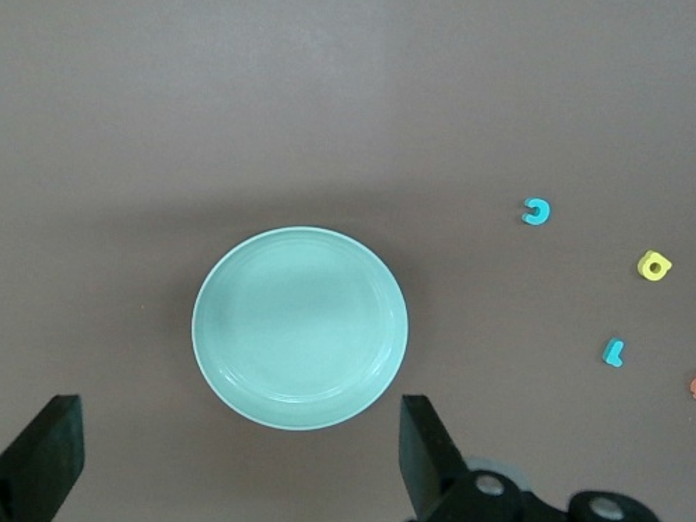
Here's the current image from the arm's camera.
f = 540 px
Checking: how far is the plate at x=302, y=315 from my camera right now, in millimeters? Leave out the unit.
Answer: 511
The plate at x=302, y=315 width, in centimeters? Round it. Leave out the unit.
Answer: 19
